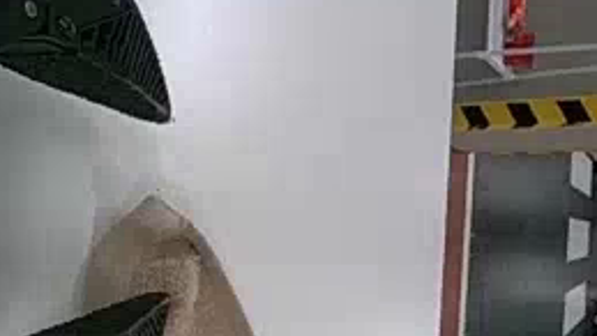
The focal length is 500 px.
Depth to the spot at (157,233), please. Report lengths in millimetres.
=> 251
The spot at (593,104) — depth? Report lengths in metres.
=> 1.71
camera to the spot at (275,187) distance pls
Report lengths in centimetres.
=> 31
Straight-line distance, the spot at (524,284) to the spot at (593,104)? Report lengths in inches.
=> 111
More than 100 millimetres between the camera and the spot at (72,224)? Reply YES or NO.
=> YES
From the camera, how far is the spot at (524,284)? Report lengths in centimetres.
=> 407
